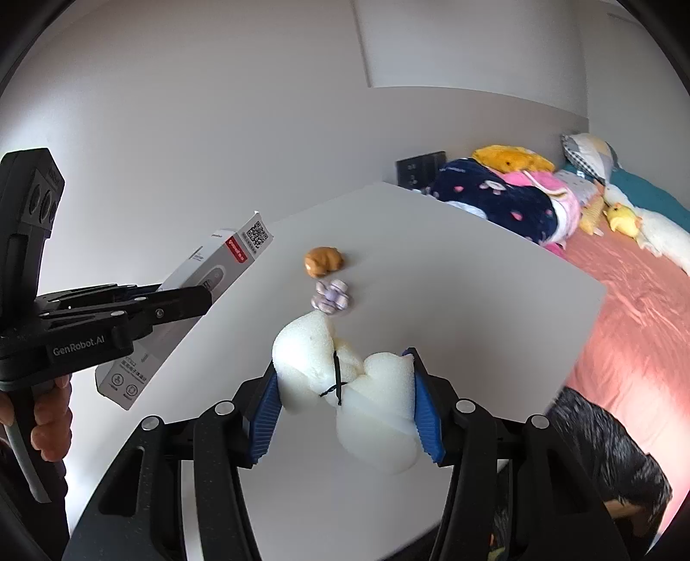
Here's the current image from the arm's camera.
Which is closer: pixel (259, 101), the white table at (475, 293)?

white table at (475, 293)

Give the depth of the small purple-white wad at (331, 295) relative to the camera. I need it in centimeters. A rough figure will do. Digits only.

27

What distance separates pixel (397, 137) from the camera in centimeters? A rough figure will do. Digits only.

52

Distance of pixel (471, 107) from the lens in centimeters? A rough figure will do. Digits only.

56

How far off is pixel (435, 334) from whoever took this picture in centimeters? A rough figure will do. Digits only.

23

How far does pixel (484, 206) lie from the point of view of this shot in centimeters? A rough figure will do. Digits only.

45

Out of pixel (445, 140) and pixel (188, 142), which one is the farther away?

pixel (445, 140)

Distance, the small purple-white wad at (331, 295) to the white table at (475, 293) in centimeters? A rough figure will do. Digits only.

15

